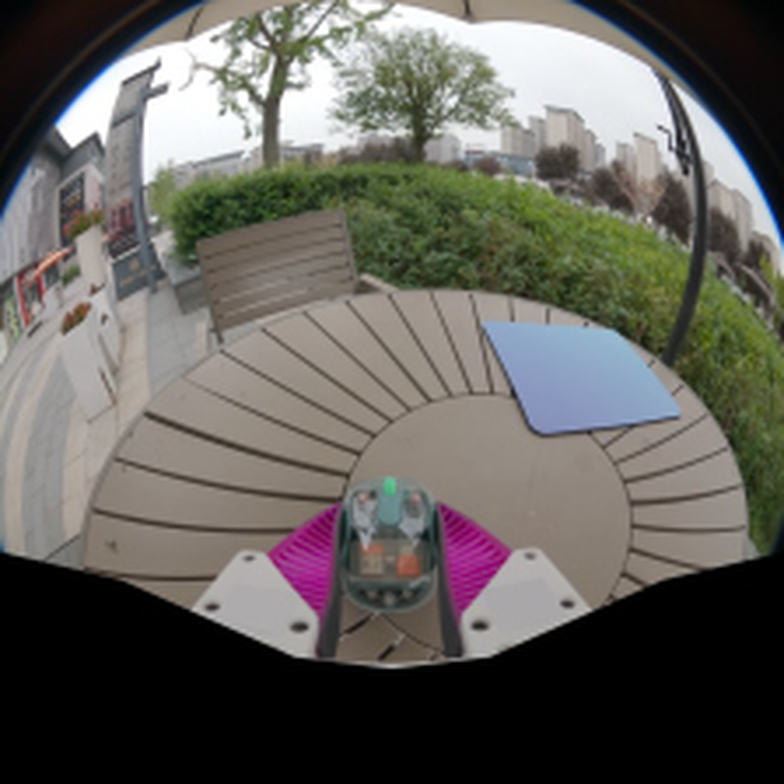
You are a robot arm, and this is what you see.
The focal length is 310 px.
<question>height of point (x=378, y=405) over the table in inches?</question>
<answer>0.0 in</answer>
